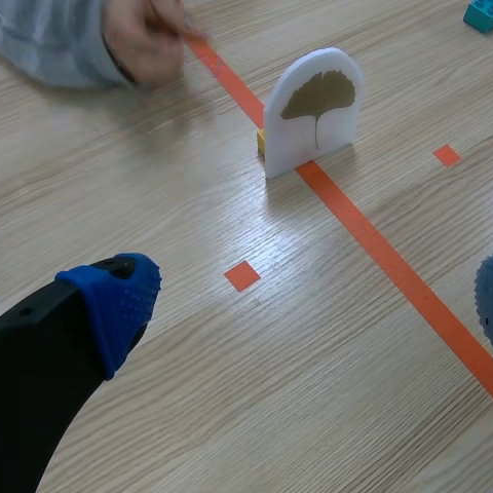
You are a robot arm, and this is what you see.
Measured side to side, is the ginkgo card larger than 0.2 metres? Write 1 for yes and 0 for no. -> 0
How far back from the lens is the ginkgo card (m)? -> About 0.304 metres
